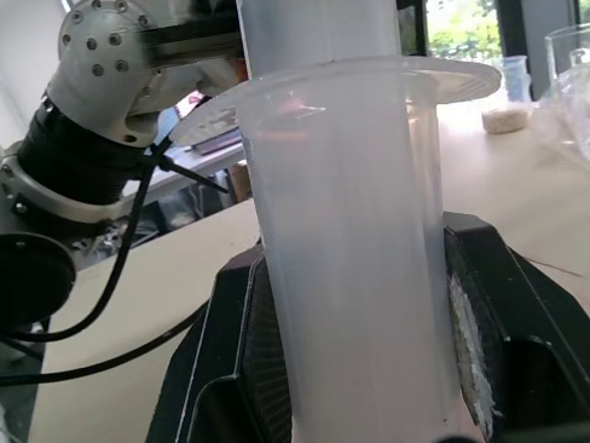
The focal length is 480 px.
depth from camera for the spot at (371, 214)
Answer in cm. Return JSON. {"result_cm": 7.6}
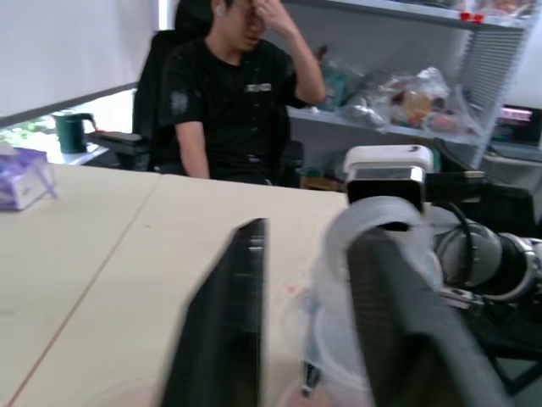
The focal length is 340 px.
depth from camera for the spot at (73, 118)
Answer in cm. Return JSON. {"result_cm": 134.5}
